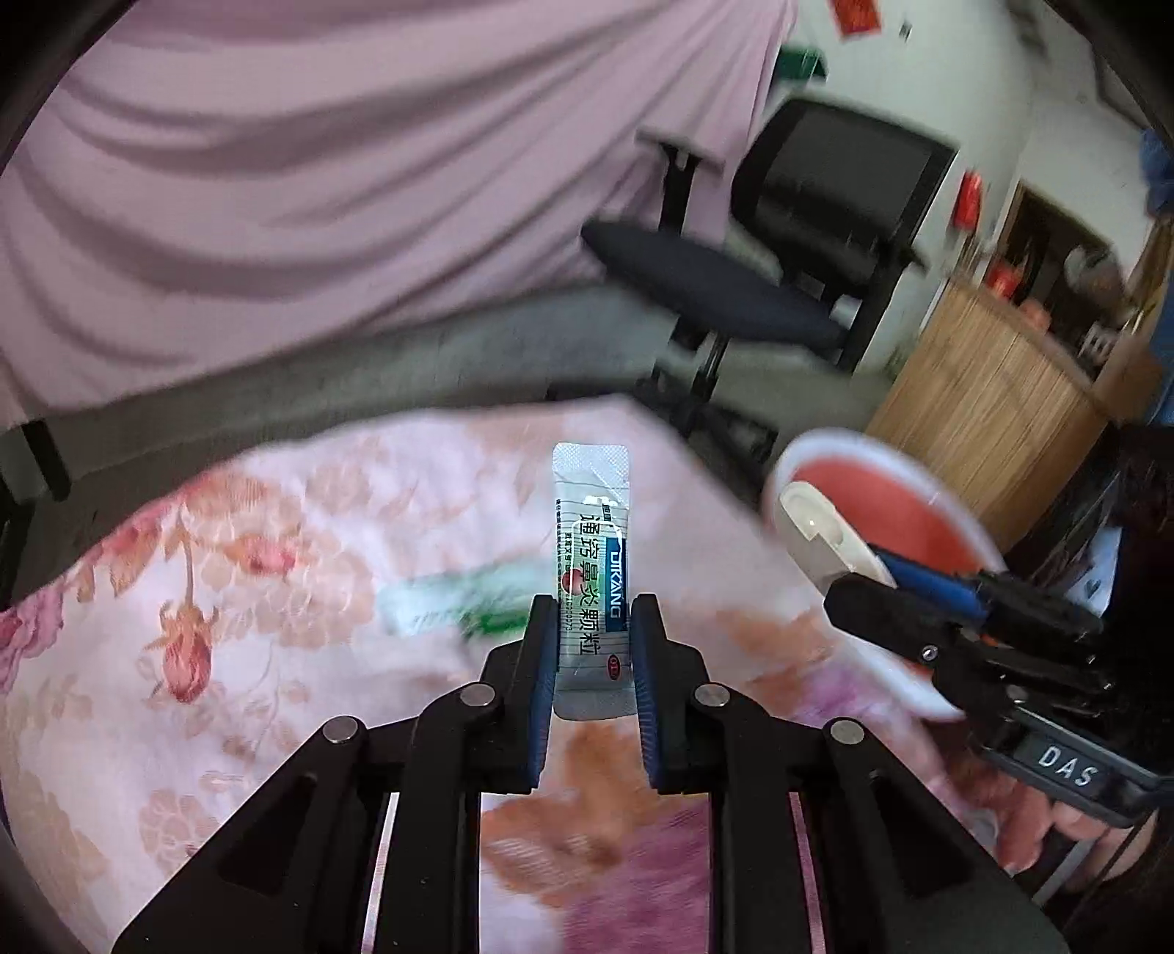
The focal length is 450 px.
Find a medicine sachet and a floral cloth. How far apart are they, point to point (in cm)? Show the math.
Medicine sachet: at (591, 558), depth ≈ 12.5 cm
Floral cloth: at (243, 602), depth ≈ 14.0 cm
Offset across the image ≈ 14.4 cm
Depth offset = 14.0 - 12.5 = 1.5 cm
Straight-line distance = sqrt(offset across the image^2 + depth offset^2) = sqrt(14.4^2 + 1.5^2) = 14.5 cm
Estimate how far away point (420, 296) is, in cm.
78.9
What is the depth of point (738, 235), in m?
0.98
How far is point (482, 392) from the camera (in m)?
1.10
